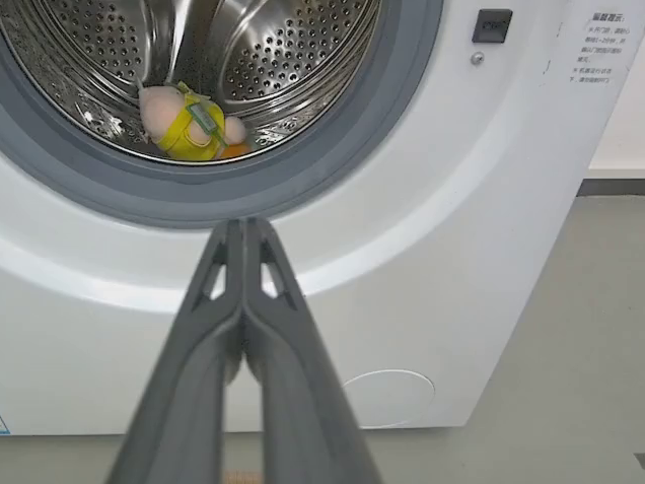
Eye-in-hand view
Prompt: checking depth order, the spot at pixel [20, 429] or the spot at pixel [581, 291] nearer the camera?
Response: Looks like the spot at pixel [20, 429].

Prompt: checking depth order, the spot at pixel [639, 77] or the spot at pixel [489, 132] nearer the camera?
Response: Looks like the spot at pixel [489, 132].

Prompt: Distance, the spot at pixel [581, 291] to the spot at pixel [531, 212]?
Response: Looks like 52cm.

Prompt: The spot at pixel [20, 429] to the spot at pixel [535, 158], how far?
Response: It comes to 59cm.

Prompt: The spot at pixel [531, 212] — depth?
Response: The camera is 42cm from the spot at pixel [531, 212].

Prompt: Distance of the spot at pixel [535, 158] from the lens?
Response: Its depth is about 39cm.

